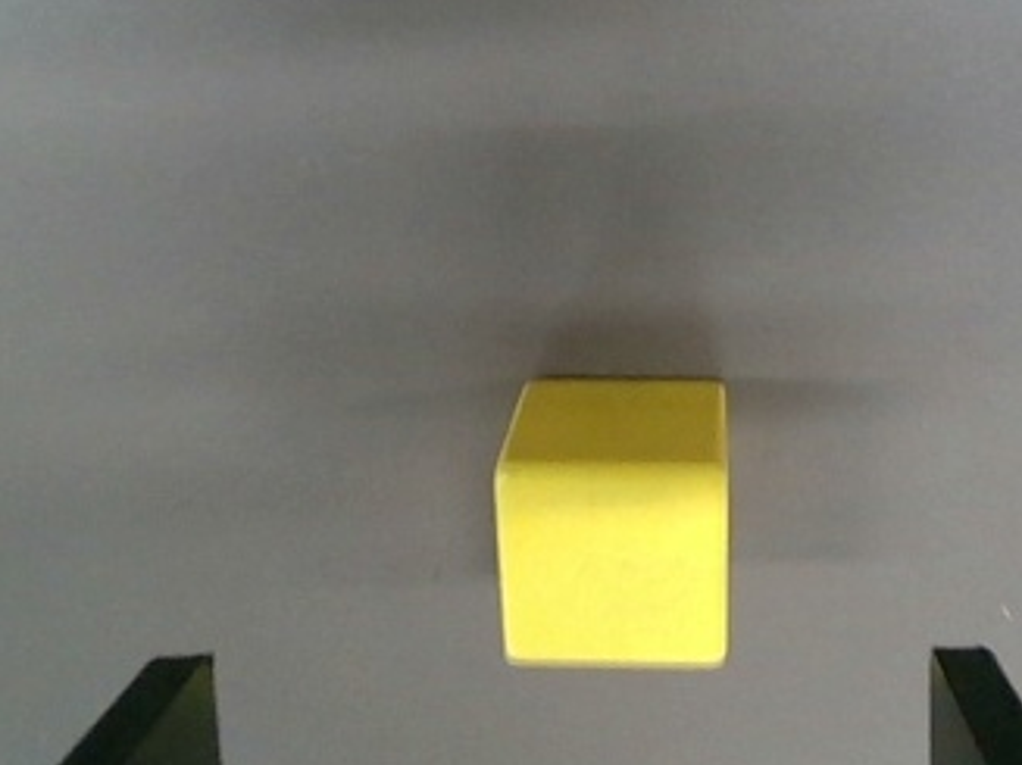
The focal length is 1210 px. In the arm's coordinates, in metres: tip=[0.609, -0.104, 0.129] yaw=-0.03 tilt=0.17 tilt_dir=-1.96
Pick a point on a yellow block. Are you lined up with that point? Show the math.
Yellow block: pixel (617, 463)
Going straight down, the gripper lands at: (638, 321)
Offset right in the image ≈ -0.002 m
Offset up in the image ≈ -0.016 m
Image right, in the arm's axes = (cos(yaw), sin(yaw)) = (cos(-0.03), sin(-0.03)) = (1.000, -0.030)
Image up, in the arm's axes = (-sin(yaw), cos(yaw)) = (0.030, 1.000)
Move = offset right × image right + offset up × image up = -0.002 × (1.000, -0.030) + (-0.016) × (0.030, 1.000) = (-0.002, -0.016) m
Target = tip + move = (0.609, -0.104) + (-0.002, -0.016) = (0.607, -0.120) m
Length of the move = √((-0.002)² + (-0.016)²) = 0.016 m
Lined up (within 0.02 m)? 0.016 < 0.02, so yes
